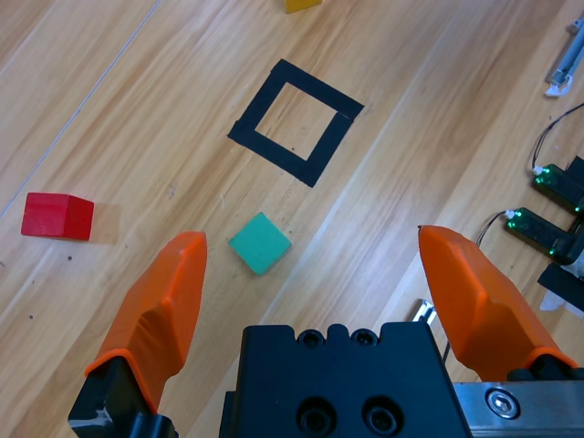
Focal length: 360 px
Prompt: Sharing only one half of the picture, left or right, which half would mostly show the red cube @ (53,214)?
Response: left

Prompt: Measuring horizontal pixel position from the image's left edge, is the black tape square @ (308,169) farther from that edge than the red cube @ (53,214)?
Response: yes

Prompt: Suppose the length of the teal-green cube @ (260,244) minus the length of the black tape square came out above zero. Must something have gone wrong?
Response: yes

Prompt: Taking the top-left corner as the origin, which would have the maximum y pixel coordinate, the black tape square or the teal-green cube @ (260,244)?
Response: the teal-green cube

